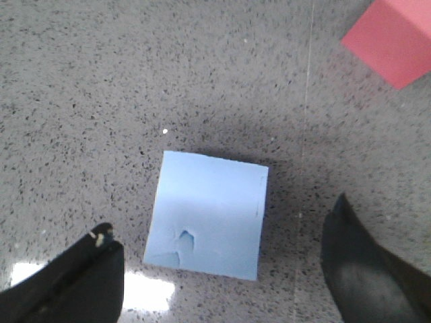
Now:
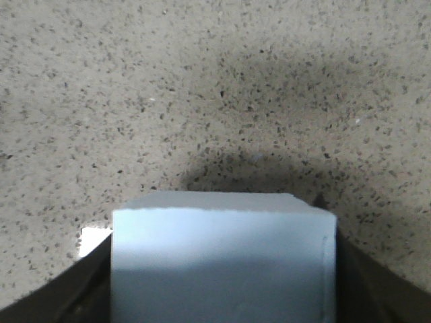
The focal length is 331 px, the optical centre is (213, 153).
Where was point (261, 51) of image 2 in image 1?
[105, 80]
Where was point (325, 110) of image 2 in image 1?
[143, 123]
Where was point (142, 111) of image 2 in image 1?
[12, 113]
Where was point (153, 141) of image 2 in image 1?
[17, 135]
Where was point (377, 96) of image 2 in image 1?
[178, 117]
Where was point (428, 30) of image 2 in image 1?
[215, 78]
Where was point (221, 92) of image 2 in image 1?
[73, 105]
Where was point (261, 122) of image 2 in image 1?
[98, 127]
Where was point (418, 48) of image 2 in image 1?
[207, 89]
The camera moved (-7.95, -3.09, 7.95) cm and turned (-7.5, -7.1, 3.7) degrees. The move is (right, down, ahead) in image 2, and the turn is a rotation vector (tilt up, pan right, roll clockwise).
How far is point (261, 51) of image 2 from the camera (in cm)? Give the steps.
In image 1: (105, 80)
Lens distortion: small
With the camera's turn undone = (105, 80) rotated by (7.5, 7.1, -3.7) degrees = (140, 42)
Parallax in x = 140 - 261 = -121 px
Pixels from centre = 140 - 213 = -73 px
Depth = (focal length · move right - pixels from centre · move ahead) / parallax = (331 · (-7.95) - (-73) · 7.95) / (-121) = (-2631.45 - (-580.35)) / (-121) = -2051.1 / (-121) = 17.0 cm
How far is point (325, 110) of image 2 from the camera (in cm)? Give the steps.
In image 1: (143, 123)
Lens distortion: small
With the camera's turn undone = (143, 123) rotated by (7.5, 7.1, -3.7) degrees = (181, 83)
Parallax in x = 181 - 325 = -144 px
Pixels from centre = 181 - 213 = -32 px
Depth = (focal length · move right - pixels from centre · move ahead) / parallax = (331 · (-7.95) - (-32) · 7.95) / (-144) = (-2631.45 - (-254.4)) / (-144) = -2377.05 / (-144) = 16.5 cm
